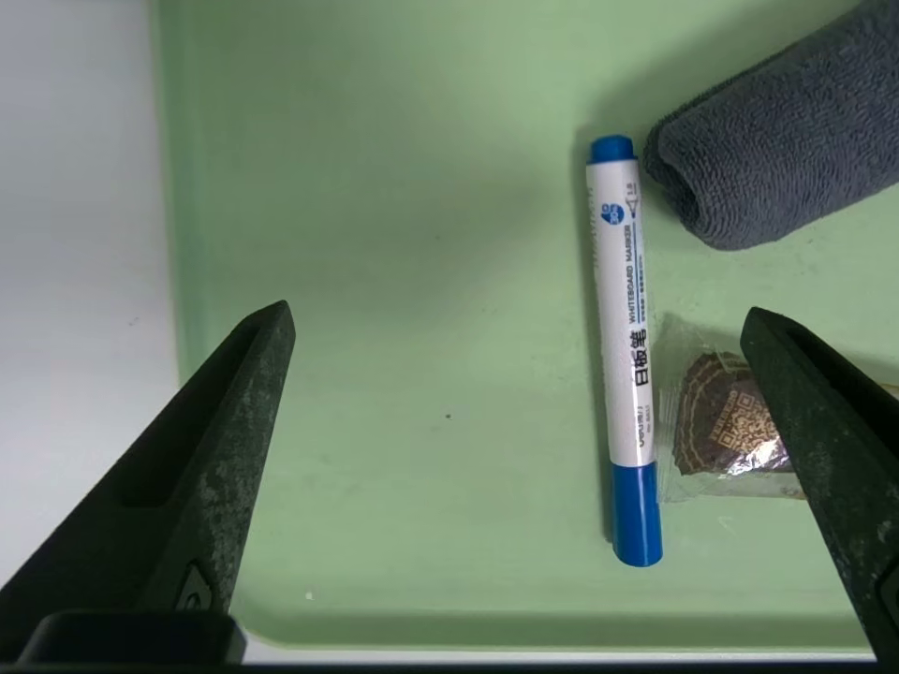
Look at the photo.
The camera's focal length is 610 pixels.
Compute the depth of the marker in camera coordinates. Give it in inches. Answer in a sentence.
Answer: The marker sits 7.7in from the camera.
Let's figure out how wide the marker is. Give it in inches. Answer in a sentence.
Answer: The width of the marker is 0.6in.
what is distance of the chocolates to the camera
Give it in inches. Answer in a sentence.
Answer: The estimated depth of the chocolates from the camera is 7.4in.
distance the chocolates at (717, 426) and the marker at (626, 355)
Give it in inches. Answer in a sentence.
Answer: In the real scene, the chocolates and the marker are separated by 1.4in, point to point.
